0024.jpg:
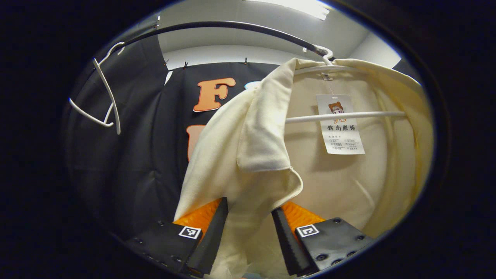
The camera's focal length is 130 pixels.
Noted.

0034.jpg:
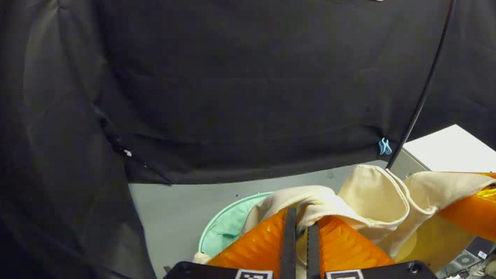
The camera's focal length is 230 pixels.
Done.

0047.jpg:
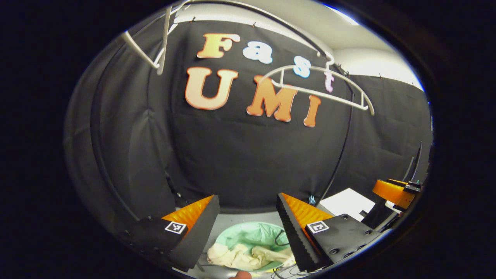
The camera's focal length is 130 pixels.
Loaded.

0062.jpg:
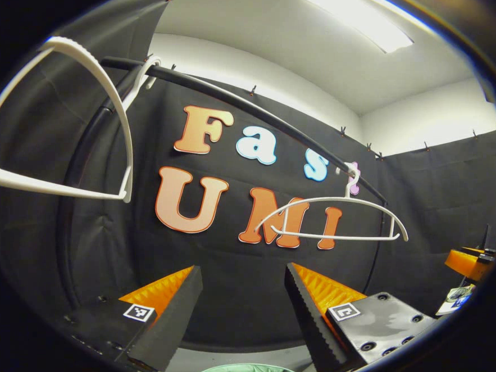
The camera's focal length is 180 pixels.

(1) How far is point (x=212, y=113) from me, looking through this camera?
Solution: Around 92.2 cm.
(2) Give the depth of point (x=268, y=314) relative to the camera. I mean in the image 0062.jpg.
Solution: Estimated at 74.9 cm.
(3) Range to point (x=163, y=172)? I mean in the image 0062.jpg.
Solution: I'd say 77.2 cm.
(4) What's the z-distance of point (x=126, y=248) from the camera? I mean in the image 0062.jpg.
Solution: Somewhere near 65.9 cm.
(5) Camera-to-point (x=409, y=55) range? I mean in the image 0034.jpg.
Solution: I'd say 80.7 cm.
